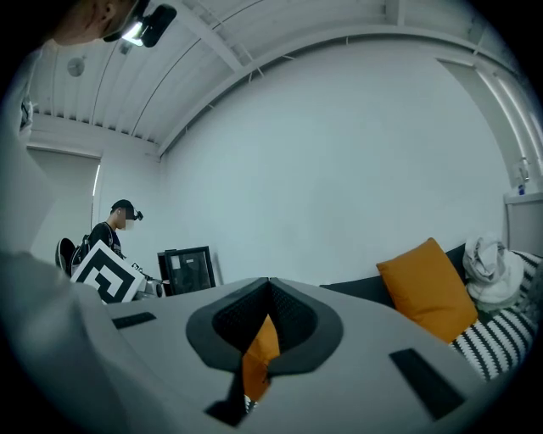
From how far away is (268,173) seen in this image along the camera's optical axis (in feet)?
3.081

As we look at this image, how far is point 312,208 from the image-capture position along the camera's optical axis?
2.570 feet

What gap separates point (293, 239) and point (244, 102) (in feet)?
4.872

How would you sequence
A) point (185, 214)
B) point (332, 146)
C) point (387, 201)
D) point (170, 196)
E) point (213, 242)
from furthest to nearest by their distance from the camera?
point (170, 196), point (185, 214), point (213, 242), point (332, 146), point (387, 201)

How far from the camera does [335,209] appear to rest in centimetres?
72.1

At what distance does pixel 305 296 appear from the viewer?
70 millimetres

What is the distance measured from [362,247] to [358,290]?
0.244m

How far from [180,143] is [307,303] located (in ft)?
8.235

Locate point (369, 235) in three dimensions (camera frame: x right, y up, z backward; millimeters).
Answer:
(570, -116, -621)

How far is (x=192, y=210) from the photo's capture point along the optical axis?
136.3 cm

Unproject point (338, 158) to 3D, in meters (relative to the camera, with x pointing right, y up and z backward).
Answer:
(0.439, 0.360, -0.718)

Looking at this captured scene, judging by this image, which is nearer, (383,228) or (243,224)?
(383,228)

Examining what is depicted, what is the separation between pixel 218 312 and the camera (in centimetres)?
5.1

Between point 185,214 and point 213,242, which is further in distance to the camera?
point 185,214

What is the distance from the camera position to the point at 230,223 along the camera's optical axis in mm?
1078

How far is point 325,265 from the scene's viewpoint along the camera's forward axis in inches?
28.46

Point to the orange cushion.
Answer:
(261, 347)

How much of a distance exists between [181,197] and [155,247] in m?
0.923
